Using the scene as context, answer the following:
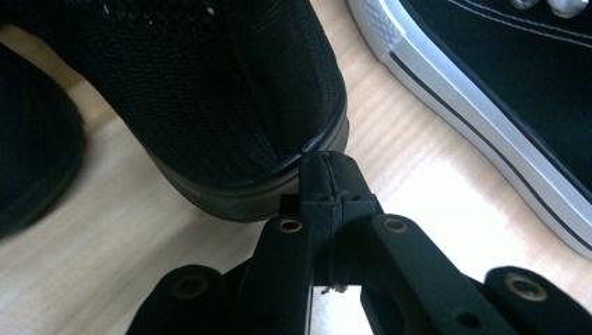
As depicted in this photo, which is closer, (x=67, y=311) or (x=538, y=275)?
(x=538, y=275)

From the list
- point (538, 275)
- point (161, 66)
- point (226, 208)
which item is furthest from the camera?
point (226, 208)

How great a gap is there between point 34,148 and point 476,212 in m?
0.20

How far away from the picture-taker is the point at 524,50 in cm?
13.0

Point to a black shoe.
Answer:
(229, 98)

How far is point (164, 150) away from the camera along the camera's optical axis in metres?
0.10

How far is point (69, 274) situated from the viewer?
13.5 centimetres

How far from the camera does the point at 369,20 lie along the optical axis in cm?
16.3

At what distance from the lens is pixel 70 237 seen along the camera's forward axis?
0.14 m

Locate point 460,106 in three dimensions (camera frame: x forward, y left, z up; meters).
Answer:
(0.151, -0.082, 0.031)

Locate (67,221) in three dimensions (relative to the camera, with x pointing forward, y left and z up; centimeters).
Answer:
(14.1, 10.7, -2.5)

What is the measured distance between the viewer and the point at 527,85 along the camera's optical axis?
13.3cm

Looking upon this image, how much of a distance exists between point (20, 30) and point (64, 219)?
0.357 ft

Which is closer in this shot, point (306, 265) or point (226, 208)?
point (306, 265)

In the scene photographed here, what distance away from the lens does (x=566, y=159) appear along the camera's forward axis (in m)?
0.13

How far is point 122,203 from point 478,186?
181 mm

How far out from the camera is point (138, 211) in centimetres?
14.4

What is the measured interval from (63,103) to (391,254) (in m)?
0.15
